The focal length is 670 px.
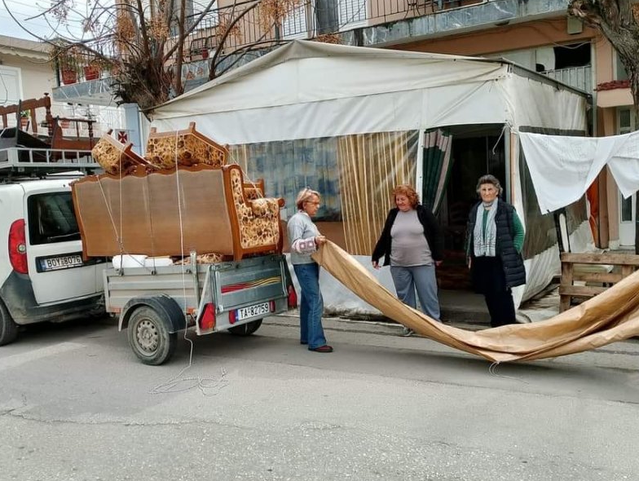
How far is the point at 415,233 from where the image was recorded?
7.06 metres

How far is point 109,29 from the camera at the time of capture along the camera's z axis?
36.9ft

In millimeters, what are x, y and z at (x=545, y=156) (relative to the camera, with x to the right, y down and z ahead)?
(2455, -910, 7396)

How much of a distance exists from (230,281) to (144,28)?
19.2ft

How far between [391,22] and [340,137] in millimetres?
4359

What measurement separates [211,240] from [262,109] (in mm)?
3234

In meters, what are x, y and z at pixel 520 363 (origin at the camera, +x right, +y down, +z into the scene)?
(1.80, 1.10, 6.11)

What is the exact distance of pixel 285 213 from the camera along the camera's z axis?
8.70m

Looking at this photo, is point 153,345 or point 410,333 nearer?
point 153,345

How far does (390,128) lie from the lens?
8.15 m

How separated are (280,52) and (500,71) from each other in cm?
282

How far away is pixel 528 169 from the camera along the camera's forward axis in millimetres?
8226

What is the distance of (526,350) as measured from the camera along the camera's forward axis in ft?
18.8

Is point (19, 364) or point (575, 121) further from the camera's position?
point (575, 121)

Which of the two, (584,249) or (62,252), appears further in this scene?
(584,249)

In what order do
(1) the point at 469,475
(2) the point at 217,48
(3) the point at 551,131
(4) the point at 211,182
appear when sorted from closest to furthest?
(1) the point at 469,475
(4) the point at 211,182
(3) the point at 551,131
(2) the point at 217,48

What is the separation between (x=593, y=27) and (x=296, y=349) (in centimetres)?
512

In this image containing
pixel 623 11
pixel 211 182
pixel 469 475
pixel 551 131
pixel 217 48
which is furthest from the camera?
pixel 217 48

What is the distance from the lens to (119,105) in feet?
40.7

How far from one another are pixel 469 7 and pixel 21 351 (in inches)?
342

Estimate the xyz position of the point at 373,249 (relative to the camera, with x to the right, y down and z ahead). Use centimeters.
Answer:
(66, 11, 821)

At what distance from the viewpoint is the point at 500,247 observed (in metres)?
6.77

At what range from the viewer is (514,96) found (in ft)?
24.7
